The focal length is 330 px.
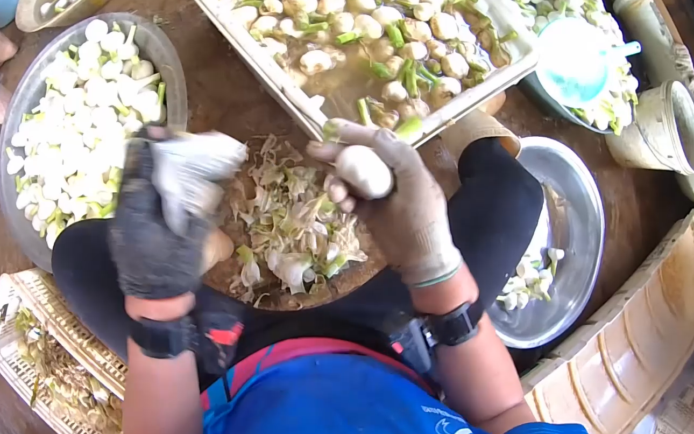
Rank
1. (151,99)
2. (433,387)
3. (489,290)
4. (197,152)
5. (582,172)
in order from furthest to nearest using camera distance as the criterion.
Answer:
(582,172) > (151,99) > (489,290) > (433,387) > (197,152)

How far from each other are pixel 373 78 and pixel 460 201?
26.0cm

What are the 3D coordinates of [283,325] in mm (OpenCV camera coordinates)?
(-82, 140, 405)

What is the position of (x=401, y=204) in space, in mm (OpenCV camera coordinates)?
(44, -10, 261)

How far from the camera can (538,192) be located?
0.443 metres

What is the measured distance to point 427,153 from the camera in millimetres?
883

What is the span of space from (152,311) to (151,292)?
0.021 meters

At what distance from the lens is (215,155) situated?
20.6 cm

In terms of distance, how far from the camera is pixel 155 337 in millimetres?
218

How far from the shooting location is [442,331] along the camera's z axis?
28.6cm

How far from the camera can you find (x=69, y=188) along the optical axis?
1.964 ft

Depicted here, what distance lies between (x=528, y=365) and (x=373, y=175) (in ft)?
3.784

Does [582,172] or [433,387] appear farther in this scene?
[582,172]

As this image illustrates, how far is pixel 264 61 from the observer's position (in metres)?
0.456

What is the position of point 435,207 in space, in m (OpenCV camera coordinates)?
(0.073, -0.009, 0.266)

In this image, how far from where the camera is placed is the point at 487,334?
289 mm

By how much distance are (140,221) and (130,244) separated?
19 millimetres

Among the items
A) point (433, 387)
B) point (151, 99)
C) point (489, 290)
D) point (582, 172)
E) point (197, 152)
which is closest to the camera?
point (197, 152)

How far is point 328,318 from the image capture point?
1.391ft

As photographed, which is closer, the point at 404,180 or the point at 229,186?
the point at 404,180

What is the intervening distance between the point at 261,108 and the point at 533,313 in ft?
3.371

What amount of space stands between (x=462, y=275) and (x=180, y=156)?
24.8 centimetres

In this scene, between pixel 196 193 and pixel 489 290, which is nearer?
pixel 196 193
